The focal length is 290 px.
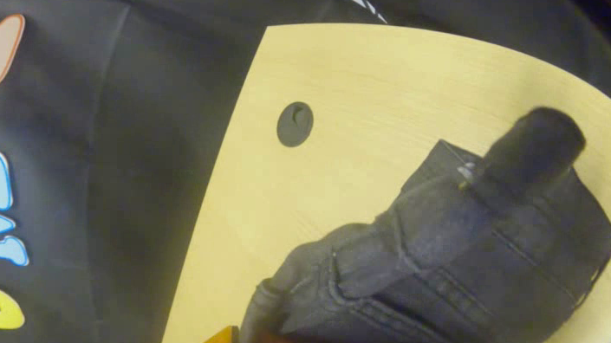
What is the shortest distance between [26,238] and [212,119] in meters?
0.54

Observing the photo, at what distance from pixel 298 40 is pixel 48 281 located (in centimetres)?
82.8

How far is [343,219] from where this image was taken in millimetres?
262

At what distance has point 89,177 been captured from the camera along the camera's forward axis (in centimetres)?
42.5

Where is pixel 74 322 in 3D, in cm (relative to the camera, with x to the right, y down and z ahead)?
(-69.6, 51.9, 50.6)

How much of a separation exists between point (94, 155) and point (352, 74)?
475 millimetres

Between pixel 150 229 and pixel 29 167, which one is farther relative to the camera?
pixel 150 229

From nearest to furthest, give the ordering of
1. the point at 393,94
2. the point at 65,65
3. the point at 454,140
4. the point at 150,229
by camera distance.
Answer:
the point at 454,140, the point at 393,94, the point at 65,65, the point at 150,229

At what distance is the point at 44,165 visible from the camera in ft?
1.16

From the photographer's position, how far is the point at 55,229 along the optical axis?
40.4cm

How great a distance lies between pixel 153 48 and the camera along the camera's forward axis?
1.353 ft

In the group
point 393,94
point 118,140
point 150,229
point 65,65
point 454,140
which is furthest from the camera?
point 150,229

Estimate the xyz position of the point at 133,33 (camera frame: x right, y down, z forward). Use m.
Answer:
(-0.282, -0.304, 0.374)

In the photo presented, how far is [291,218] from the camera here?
1.034 feet

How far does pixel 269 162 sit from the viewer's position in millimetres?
363

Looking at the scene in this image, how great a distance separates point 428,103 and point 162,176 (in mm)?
518

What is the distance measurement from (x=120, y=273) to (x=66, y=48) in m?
0.62

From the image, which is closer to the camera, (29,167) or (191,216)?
(29,167)

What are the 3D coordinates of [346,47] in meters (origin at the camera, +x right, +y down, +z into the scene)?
(0.055, -0.166, 0.295)

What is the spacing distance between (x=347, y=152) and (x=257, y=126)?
0.17 metres

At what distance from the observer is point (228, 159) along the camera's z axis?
1.469 ft

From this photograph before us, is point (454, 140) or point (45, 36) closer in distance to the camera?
point (454, 140)

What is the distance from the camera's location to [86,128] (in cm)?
38.9
